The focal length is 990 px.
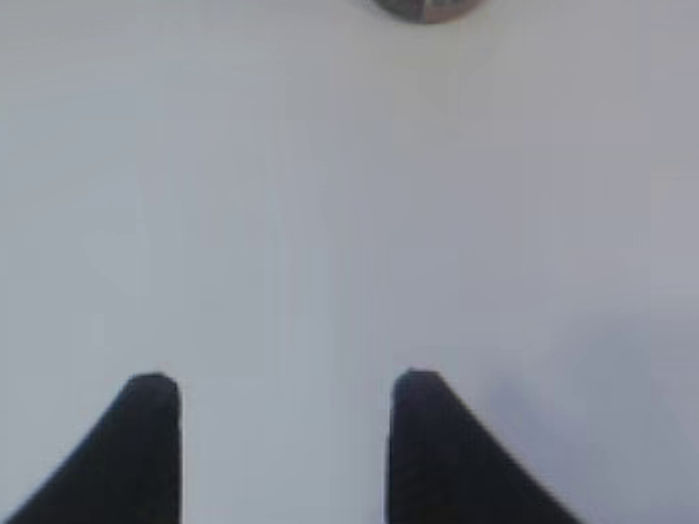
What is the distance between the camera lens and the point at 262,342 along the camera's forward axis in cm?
35.3

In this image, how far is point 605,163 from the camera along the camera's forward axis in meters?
0.39

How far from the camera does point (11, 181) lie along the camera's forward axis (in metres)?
0.38

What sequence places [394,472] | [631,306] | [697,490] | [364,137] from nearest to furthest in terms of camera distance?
[394,472]
[697,490]
[631,306]
[364,137]

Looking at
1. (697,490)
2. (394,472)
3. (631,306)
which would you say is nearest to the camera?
(394,472)

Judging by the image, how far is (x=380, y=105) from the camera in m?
0.40

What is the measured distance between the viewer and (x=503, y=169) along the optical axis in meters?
0.39

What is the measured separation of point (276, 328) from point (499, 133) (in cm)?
12.1

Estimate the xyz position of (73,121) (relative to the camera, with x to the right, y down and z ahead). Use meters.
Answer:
(-0.113, -0.057, 0.395)

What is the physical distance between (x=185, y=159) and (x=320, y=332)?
0.09 meters

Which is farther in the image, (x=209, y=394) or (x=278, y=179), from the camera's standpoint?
(x=278, y=179)

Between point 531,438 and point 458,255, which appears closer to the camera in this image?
point 531,438

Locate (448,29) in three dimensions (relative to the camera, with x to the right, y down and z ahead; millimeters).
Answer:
(42, -99, 420)

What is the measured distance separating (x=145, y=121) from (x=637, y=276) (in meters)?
0.20

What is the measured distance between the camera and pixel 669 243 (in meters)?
0.37

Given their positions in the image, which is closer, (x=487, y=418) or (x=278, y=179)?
(x=487, y=418)

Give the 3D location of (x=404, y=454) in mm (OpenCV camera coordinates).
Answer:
(6, 21, 109)

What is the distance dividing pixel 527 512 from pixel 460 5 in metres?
0.35

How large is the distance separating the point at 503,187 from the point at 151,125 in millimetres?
142

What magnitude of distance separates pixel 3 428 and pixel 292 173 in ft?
0.47

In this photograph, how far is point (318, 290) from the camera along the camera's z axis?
36.3cm

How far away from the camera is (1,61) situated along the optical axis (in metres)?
0.41

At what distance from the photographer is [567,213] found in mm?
379
